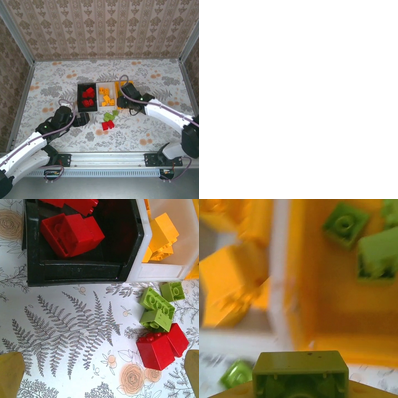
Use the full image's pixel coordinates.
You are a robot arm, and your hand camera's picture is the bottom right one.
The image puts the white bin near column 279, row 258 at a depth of 14.7 cm.
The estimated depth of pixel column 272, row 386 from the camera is 7.3 cm.
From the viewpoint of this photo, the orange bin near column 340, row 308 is 20.5 cm away.
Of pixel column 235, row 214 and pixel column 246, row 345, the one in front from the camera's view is pixel column 246, row 345.
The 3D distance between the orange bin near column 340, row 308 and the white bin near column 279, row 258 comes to 8.6 cm.
